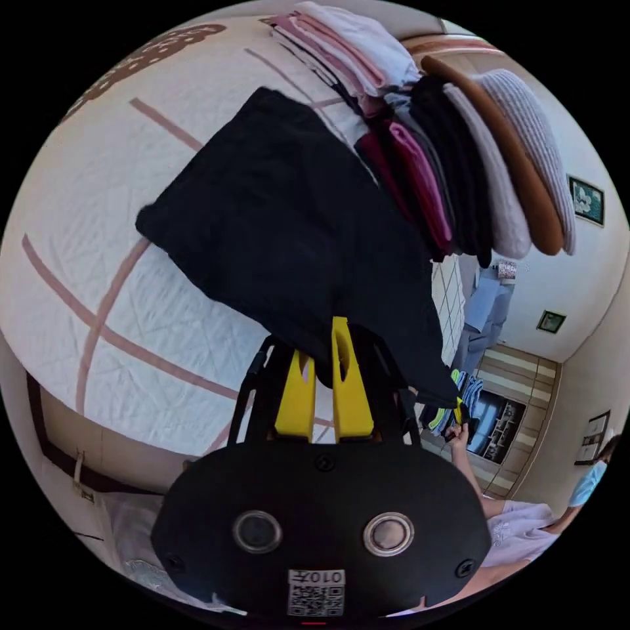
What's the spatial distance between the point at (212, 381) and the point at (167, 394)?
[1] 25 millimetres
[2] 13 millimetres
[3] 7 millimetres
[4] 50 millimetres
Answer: 4
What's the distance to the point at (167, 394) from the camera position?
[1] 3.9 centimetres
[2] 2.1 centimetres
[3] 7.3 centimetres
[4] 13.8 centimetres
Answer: 4
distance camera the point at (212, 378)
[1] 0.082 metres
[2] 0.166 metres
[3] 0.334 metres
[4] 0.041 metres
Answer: 2
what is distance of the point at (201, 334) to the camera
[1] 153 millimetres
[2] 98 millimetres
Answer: 1
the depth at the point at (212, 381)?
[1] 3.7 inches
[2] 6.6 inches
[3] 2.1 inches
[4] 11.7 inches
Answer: 2
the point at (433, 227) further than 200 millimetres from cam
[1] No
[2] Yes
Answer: 2
